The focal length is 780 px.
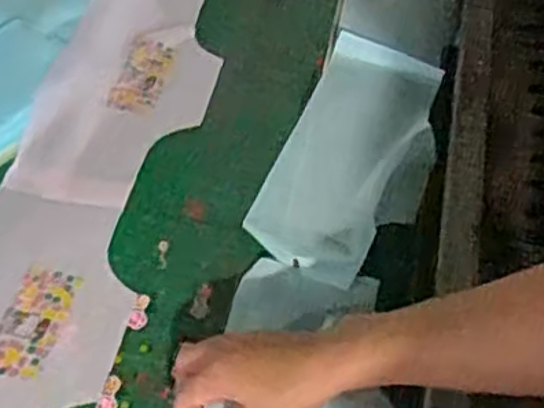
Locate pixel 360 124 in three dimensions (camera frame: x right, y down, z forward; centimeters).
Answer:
(9.3, -8.3, 81.1)

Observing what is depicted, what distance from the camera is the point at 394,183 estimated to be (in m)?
0.77

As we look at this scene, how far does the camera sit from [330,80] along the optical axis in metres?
0.84

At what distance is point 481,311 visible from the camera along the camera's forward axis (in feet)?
1.64

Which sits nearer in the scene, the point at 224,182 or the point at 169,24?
the point at 224,182

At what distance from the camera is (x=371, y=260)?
71.6cm

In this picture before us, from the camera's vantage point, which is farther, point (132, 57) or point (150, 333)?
point (132, 57)

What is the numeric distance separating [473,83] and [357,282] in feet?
1.16

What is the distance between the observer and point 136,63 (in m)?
0.85

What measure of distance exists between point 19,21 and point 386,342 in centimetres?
54.8

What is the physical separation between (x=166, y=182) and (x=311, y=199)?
0.467ft

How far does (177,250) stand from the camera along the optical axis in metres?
0.74

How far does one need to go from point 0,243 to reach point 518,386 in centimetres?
47.6

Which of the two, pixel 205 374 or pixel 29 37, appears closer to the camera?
pixel 205 374

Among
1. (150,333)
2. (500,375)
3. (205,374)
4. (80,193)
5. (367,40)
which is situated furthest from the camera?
(367,40)

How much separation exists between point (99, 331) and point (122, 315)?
0.90 inches

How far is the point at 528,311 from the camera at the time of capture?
1.556 ft

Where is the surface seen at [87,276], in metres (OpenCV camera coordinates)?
(-0.162, 0.064, 0.721)

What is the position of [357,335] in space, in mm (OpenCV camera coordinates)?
(59, 90, 538)

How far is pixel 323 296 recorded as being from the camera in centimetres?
69.6

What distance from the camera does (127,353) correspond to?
26.74 inches

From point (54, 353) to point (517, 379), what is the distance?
0.39 meters

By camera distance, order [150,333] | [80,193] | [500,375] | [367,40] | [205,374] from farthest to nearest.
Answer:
[367,40]
[80,193]
[150,333]
[205,374]
[500,375]
